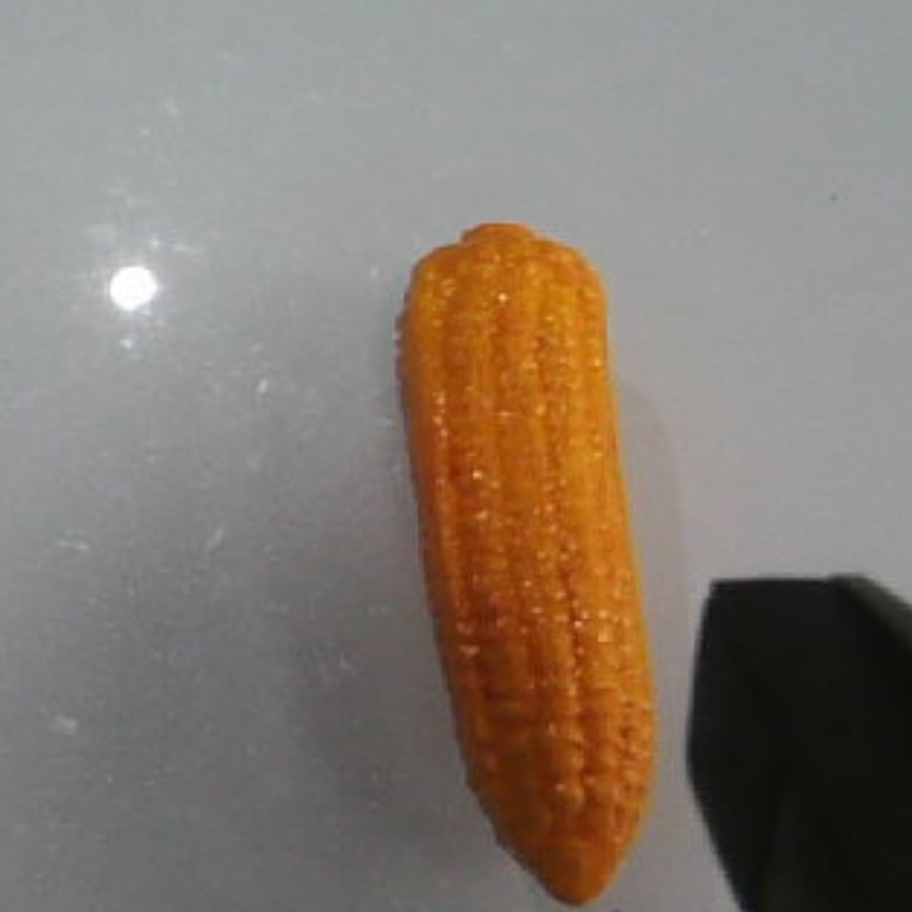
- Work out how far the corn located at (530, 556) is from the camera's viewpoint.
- approx. 27.8 centimeters
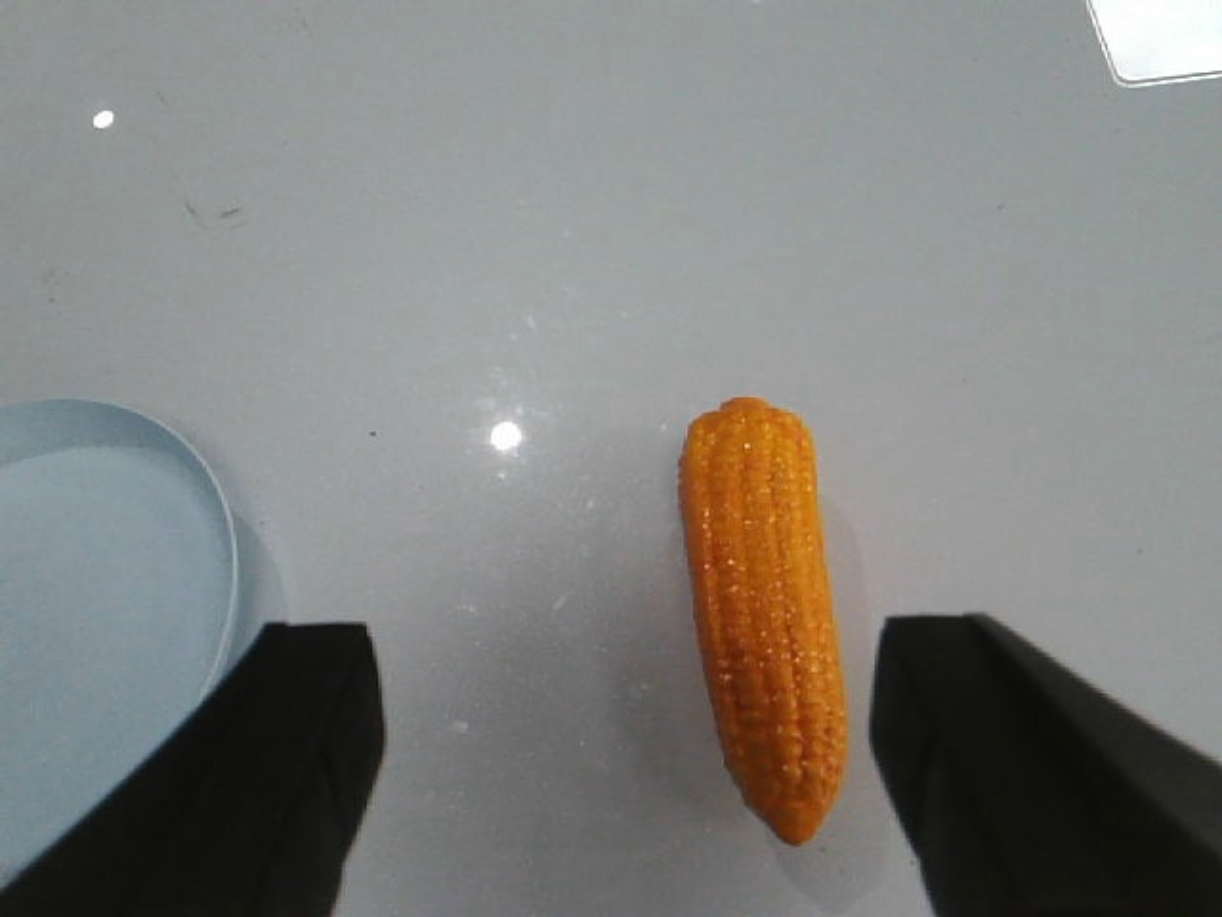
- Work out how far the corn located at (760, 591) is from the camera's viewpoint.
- approx. 28.2 centimeters
